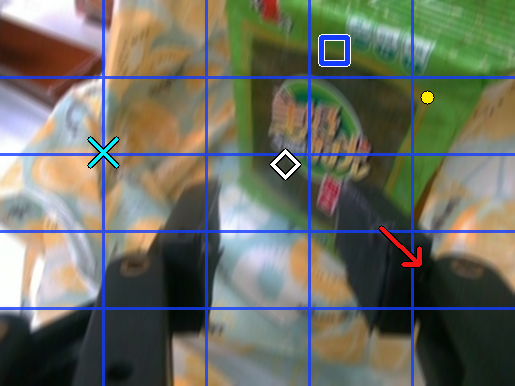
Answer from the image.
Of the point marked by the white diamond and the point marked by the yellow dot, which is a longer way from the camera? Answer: the point marked by the white diamond
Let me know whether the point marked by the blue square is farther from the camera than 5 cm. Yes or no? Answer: yes
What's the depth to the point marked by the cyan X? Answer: 18.8 cm
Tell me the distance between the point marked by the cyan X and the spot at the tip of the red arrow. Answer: 16.8 cm
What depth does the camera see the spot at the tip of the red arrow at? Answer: 7.3 cm
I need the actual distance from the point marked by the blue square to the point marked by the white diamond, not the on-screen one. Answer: 7.3 cm
